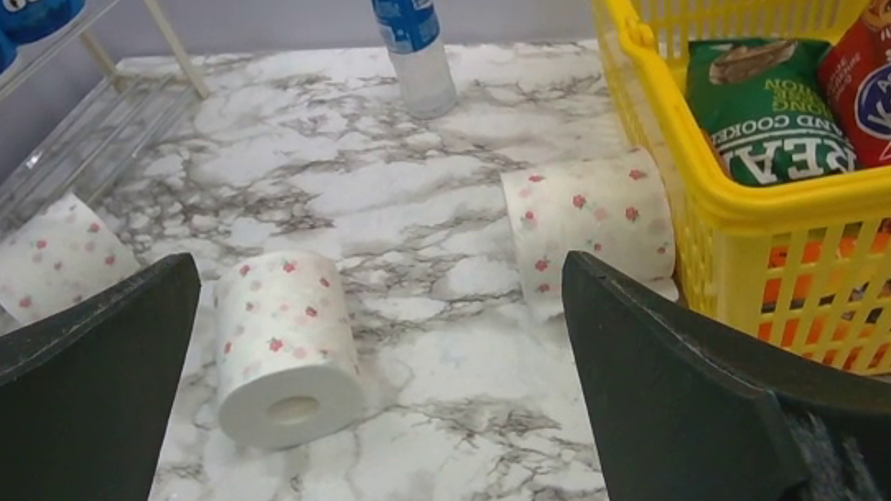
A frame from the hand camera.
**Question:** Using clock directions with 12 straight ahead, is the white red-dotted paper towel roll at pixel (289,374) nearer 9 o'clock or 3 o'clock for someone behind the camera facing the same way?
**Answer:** 9 o'clock

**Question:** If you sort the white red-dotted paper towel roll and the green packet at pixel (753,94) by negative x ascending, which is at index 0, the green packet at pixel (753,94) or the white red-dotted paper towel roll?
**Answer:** the green packet

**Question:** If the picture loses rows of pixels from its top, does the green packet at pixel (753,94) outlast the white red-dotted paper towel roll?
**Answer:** no

